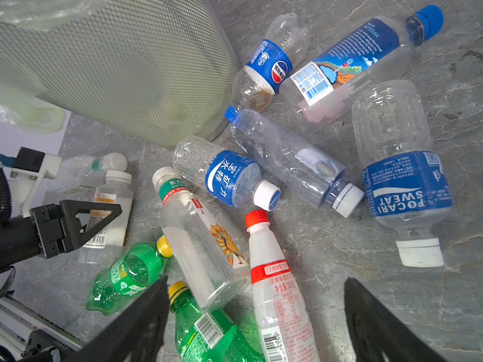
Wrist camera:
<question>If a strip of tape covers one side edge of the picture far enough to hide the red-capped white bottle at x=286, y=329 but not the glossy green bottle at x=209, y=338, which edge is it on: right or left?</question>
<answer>Right.</answer>
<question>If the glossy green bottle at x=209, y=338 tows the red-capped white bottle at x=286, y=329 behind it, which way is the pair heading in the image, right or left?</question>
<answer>Left.</answer>
